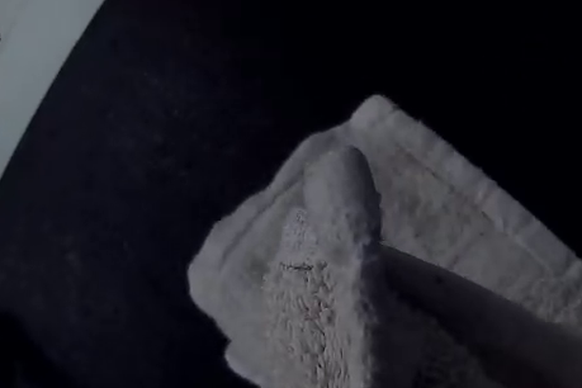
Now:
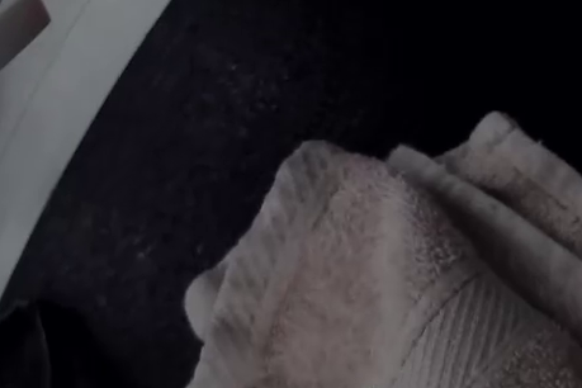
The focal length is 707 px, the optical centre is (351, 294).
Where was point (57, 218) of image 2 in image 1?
out of view
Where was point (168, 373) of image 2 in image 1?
[100, 362]
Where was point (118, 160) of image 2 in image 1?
[47, 170]
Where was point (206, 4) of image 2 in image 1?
[124, 20]
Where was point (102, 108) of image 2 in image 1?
[30, 123]
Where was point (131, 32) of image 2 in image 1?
[55, 49]
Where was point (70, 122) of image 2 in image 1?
[1, 138]
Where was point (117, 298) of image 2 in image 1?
[51, 298]
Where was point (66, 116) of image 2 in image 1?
out of view
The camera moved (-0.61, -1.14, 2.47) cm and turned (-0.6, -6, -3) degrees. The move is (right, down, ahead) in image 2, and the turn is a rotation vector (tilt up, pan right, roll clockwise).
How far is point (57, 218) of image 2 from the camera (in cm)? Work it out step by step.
Match in image 1: out of view, so can't triangulate
Depth by eye ≈ 41.9 cm
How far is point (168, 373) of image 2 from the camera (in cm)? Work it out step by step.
Match in image 1: (100, 362)
Lens distortion: too large to triangulate
Depth by eye ≈ 30.3 cm
